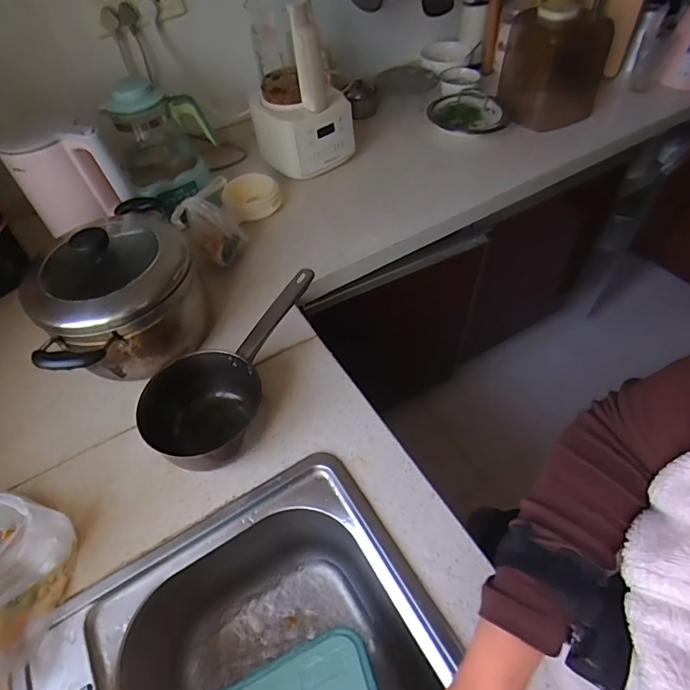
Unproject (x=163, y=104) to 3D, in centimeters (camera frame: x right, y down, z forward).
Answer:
(-34.2, -45.5, 84.7)

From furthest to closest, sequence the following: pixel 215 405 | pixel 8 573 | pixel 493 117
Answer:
pixel 493 117, pixel 215 405, pixel 8 573

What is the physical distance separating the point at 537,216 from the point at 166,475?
1.004 metres

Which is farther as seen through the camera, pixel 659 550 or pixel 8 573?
pixel 8 573

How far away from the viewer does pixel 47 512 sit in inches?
20.96

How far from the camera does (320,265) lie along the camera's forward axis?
33.62 inches

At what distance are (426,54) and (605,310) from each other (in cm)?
102.4

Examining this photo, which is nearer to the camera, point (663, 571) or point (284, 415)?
point (663, 571)

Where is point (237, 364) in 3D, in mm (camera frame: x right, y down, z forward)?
(-155, 28, 649)

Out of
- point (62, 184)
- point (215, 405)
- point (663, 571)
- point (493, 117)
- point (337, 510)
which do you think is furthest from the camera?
point (493, 117)

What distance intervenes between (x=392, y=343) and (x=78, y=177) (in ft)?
2.923

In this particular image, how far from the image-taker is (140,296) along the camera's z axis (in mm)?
638

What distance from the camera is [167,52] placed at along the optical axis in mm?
962

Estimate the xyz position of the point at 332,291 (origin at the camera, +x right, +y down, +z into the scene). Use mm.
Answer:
(-25, -105, 885)

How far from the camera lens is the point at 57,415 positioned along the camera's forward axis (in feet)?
2.236

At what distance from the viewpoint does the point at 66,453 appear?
25.72 inches

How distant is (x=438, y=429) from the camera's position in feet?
4.904

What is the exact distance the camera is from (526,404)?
154.8 centimetres

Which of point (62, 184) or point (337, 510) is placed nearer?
point (337, 510)

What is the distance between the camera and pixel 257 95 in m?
0.958

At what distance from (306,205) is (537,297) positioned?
2.830 feet

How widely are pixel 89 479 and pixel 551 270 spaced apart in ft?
4.272

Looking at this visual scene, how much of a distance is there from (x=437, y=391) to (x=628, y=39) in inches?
41.38
